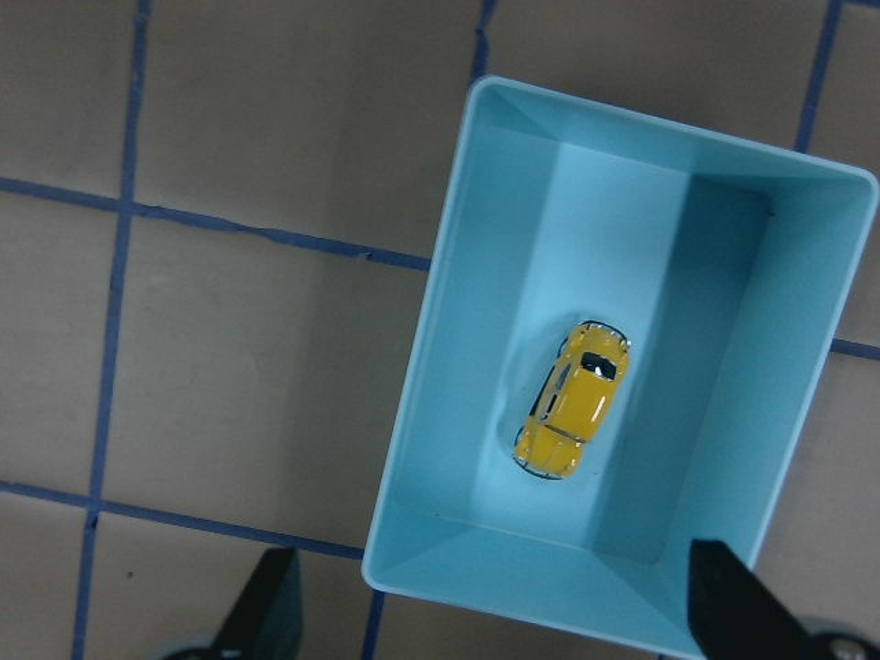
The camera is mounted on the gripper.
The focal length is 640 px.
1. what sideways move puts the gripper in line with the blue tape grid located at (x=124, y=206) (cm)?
Left: 24.9 cm
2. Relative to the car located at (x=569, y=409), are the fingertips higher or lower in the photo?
Lower
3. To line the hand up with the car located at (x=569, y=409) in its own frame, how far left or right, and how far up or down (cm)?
Right: 7.6 cm; down: 2.9 cm
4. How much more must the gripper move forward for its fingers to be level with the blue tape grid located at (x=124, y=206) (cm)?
Around 32.6 cm
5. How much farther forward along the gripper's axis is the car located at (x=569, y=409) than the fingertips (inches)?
Around 11.3 in
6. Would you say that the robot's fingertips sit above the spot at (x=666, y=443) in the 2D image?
No
